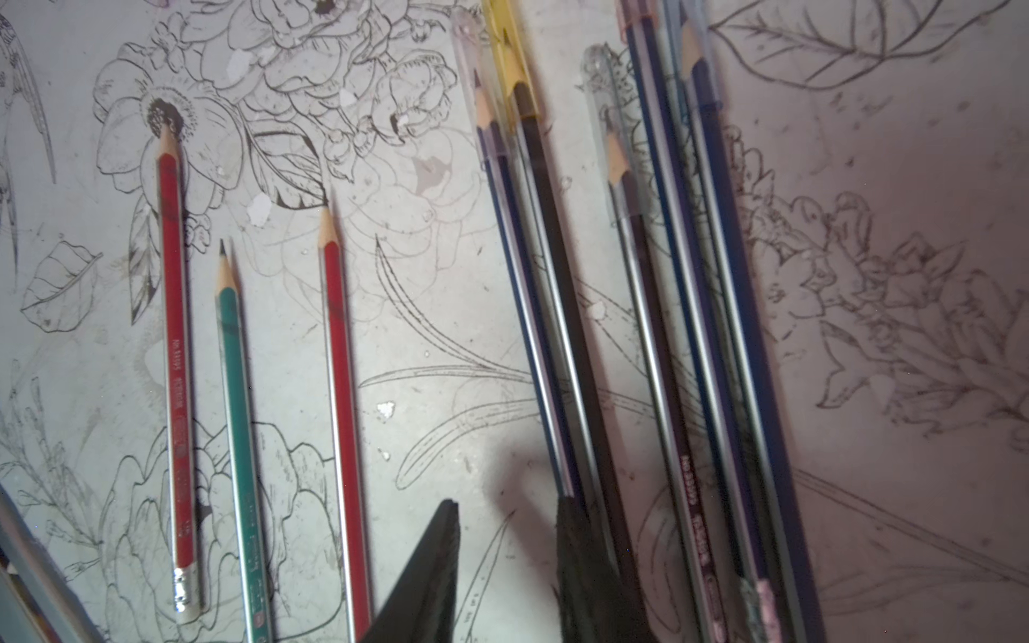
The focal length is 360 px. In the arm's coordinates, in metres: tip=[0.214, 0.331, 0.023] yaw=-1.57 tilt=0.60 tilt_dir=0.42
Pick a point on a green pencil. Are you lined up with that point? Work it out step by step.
Green pencil: at (226, 296)
Spot straight below the gripper: (520, 499)
Offset right in the picture ≈ -0.111 m
Offset up in the picture ≈ 0.059 m
Picture right, in the arm's axes = (cos(yaw), sin(yaw)) = (cos(-1.57), sin(-1.57)) = (0.001, -1.000)
Picture up, in the arm's axes = (-sin(yaw), cos(yaw)) = (1.000, 0.001)
Move = offset right * picture right + offset up * picture up = -0.111 * (0.001, -1.000) + 0.059 * (1.000, 0.001) = (0.059, 0.111) m
Goal = tip + move = (0.214, 0.331) + (0.059, 0.111) = (0.273, 0.442) m
Distance to move = sqrt(0.059^2 + 0.111^2) = 0.126 m
Lined up (within 0.02 m)? 0.126 >= 0.02, so no
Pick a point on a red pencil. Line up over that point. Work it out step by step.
Red pencil: at (334, 293)
Spot straight below the gripper: (520, 499)
Offset right in the picture ≈ -0.063 m
Offset up in the picture ≈ 0.059 m
Picture right, in the arm's axes = (cos(yaw), sin(yaw)) = (cos(-1.57), sin(-1.57)) = (0.001, -1.000)
Picture up, in the arm's axes = (-sin(yaw), cos(yaw)) = (1.000, 0.001)
Move = offset right * picture right + offset up * picture up = -0.063 * (0.001, -1.000) + 0.059 * (1.000, 0.001) = (0.059, 0.063) m
Goal = tip + move = (0.214, 0.331) + (0.059, 0.063) = (0.273, 0.394) m
Distance to move = sqrt(0.059^2 + 0.063^2) = 0.086 m
Lined up before moving (within 0.02 m)? 0.086 >= 0.02, so no
